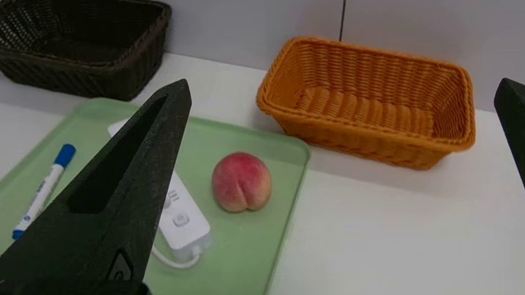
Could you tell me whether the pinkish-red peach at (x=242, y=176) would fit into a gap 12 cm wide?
Yes.
